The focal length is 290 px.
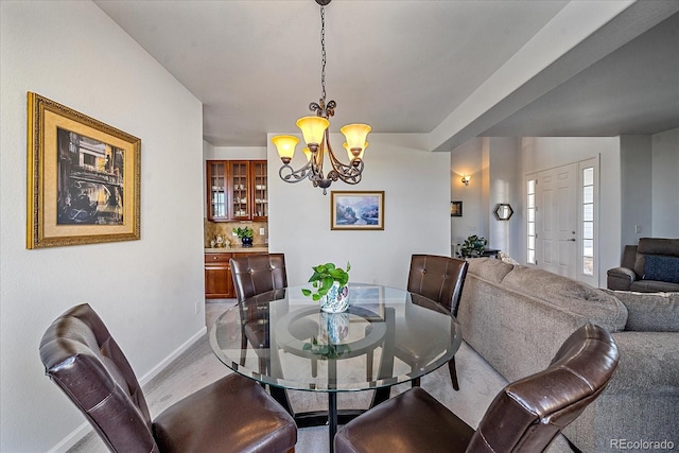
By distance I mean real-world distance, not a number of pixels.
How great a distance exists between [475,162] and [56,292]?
727 centimetres

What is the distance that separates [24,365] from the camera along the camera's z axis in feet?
4.47

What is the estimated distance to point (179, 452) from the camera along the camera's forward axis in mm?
998

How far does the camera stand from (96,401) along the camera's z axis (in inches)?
27.0

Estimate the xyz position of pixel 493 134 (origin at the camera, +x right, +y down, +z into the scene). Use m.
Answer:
(2.26, -1.35, 4.23)

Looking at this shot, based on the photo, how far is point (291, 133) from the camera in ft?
13.5

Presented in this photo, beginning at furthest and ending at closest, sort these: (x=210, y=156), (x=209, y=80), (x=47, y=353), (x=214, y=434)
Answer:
(x=210, y=156), (x=209, y=80), (x=214, y=434), (x=47, y=353)

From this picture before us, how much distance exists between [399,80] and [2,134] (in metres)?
2.58

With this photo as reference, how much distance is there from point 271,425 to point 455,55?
8.58 feet

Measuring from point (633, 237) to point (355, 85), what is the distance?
497 cm

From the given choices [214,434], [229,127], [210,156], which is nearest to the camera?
[214,434]

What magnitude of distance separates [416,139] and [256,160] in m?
2.50

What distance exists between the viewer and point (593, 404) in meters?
1.40

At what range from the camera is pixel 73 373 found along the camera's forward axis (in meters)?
0.65

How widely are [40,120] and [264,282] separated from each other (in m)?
1.73

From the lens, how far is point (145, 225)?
88.0 inches

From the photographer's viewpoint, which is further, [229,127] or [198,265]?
[229,127]

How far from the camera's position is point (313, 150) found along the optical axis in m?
1.77

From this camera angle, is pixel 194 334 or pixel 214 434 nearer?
pixel 214 434

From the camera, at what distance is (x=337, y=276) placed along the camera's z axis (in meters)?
1.74

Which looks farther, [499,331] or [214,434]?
[499,331]

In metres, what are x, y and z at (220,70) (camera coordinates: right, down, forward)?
(-1.00, -1.31, 2.43)

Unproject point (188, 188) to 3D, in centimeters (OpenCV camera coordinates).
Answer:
(-149, -38, 285)
